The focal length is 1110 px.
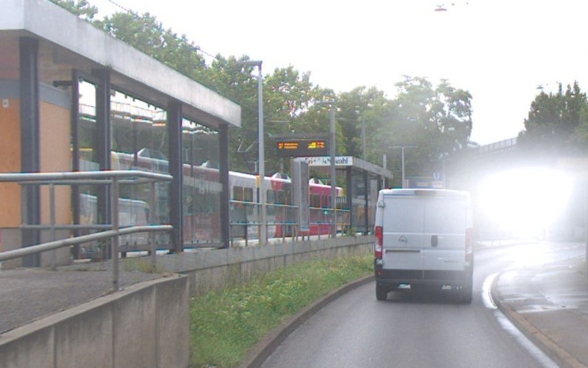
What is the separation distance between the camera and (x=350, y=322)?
17.6m

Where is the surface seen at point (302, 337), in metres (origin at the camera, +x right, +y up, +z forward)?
(0.11, -1.98, 15.00)

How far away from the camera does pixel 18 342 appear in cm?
663

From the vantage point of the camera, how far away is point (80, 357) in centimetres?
766

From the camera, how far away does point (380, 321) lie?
17.7m

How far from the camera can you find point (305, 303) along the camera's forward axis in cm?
1857

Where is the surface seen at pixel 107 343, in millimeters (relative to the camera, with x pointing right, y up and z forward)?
(-1328, -1099, 8195)

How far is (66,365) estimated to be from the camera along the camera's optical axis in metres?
7.34

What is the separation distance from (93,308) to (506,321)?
36.3 ft

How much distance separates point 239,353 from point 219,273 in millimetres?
9231

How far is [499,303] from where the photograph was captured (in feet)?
72.1

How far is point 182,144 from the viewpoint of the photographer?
722 inches

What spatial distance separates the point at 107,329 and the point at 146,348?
97 centimetres

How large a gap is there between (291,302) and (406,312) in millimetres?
3113

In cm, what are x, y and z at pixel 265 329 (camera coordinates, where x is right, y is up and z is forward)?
(-35, -174, 1402)

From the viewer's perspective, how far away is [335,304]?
70.0ft
